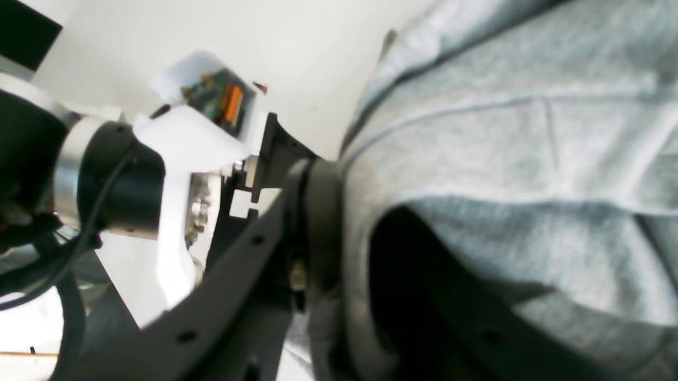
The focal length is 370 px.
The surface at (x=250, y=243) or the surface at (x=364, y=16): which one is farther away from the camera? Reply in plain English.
Probably the surface at (x=364, y=16).
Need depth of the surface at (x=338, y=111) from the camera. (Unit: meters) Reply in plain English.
The surface at (x=338, y=111) sits about 0.285 metres away.
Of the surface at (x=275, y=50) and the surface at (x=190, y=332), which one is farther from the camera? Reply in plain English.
The surface at (x=275, y=50), by depth.
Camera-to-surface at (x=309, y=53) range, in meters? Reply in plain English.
About 0.313 metres.
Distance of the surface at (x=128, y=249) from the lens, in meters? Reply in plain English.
Around 0.356 metres.
